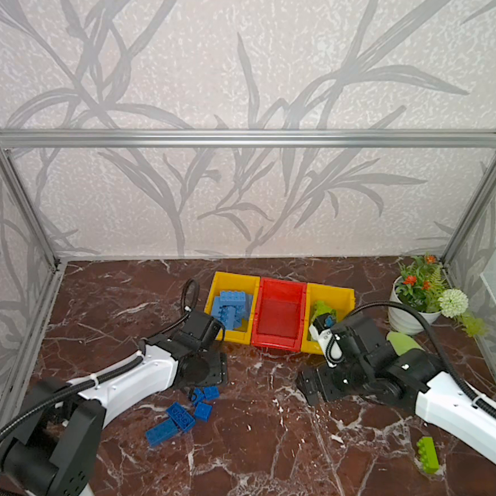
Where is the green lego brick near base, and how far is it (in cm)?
(427, 452), 84.2 cm
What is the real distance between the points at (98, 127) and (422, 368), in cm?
84.1
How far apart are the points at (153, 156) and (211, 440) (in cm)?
68.0
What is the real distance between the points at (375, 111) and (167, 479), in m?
0.91
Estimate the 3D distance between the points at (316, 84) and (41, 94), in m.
0.59
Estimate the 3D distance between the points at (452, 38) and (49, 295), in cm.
114.0
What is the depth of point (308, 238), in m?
1.22
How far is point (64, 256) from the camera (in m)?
1.26
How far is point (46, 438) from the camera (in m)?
0.49
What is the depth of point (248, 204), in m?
1.13
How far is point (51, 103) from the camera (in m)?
0.92
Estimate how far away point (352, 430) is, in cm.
90.7
